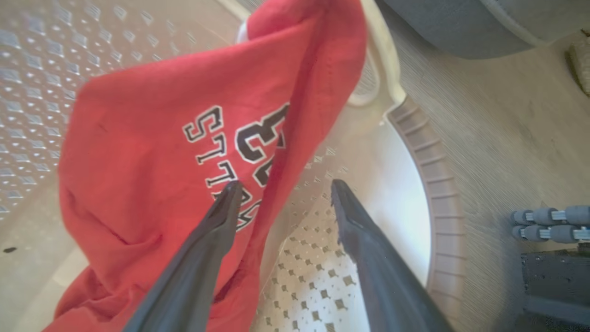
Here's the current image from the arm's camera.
1. Next: the spot at x=421, y=119 or the spot at x=60, y=117, which is closer to the camera? Answer in JSON.
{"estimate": "spot at x=421, y=119"}
2. I'm trying to tell which is farther from the camera, the spot at x=395, y=146 or the spot at x=49, y=196. Answer in JSON.
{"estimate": "spot at x=49, y=196"}
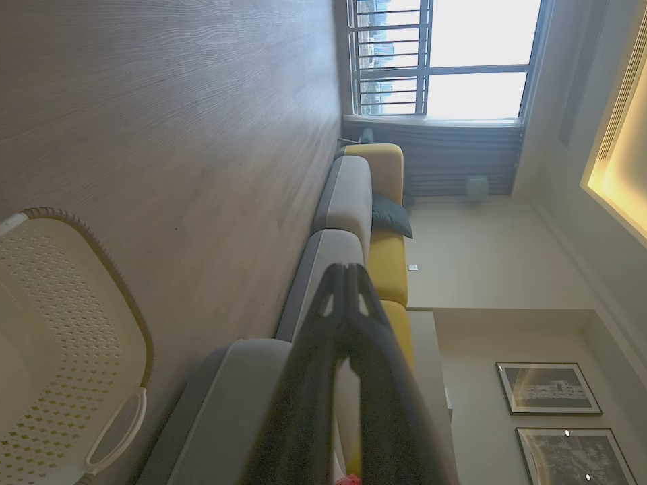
3. Next: the spot at x=59, y=40 or the spot at x=628, y=296, which is closer to the camera? Answer in JSON.
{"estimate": "spot at x=59, y=40"}
4. I'm trying to tell which is farther from the camera, the spot at x=586, y=60 or the spot at x=506, y=392. Answer in JSON.
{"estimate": "spot at x=586, y=60"}
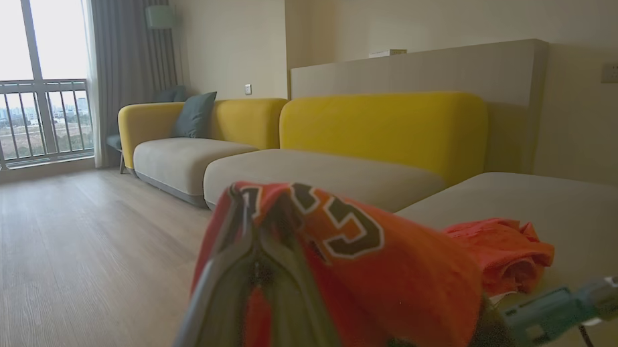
5. Next: the spot at x=123, y=41 or the spot at x=150, y=112, which is closer to the camera? Answer in JSON.
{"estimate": "spot at x=150, y=112"}
6. I'm trying to tell which is farther from the camera, the spot at x=363, y=129 or the spot at x=11, y=27. Answer in JSON.
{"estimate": "spot at x=11, y=27"}
